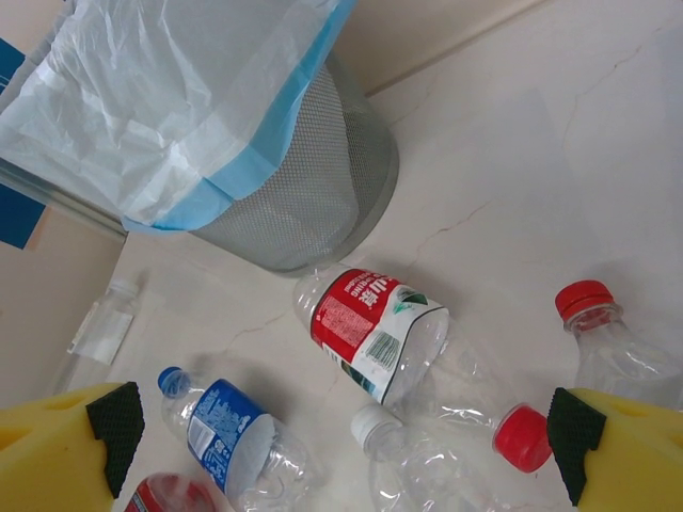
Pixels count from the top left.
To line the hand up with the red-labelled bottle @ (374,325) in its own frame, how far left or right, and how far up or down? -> right 2.3 centimeters, then down 11.7 centimeters
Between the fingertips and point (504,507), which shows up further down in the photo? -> point (504,507)
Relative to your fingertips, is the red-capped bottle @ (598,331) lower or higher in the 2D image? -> higher
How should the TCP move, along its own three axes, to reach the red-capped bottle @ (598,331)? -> right 14.4 centimeters, then down 7.2 centimeters, then forward 12.4 centimeters
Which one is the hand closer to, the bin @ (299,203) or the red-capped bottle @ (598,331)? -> the red-capped bottle
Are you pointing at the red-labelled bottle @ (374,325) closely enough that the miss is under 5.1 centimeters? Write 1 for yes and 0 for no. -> 0
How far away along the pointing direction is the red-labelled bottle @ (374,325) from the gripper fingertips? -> about 19.1 centimeters
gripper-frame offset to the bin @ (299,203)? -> left 4.0 centimeters, then down 5.4 centimeters, then forward 28.6 centimeters
